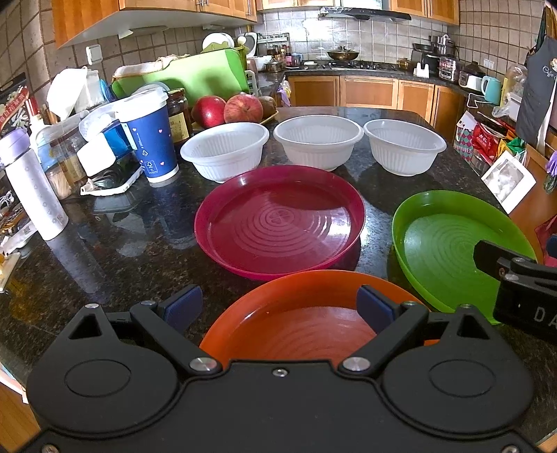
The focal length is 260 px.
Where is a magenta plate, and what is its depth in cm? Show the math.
Position in the image: (279, 220)
Opposite edges: (194, 233), (364, 211)
Apparent span = sqrt((364 - 194)**2 + (233 - 211)**2) = 171 px
True span ~ 18.3 cm
Distance from the camera = focal length * true span / apparent span = 260 * 18.3 / 171 = 27.8 cm
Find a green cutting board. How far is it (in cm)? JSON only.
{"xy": [195, 73], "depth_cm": 57.6}
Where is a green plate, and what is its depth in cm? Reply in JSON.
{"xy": [449, 244], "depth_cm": 24.2}
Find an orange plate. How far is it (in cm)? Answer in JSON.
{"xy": [306, 314], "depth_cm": 20.3}
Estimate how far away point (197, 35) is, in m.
1.53
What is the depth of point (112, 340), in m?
0.06
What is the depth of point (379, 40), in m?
2.25
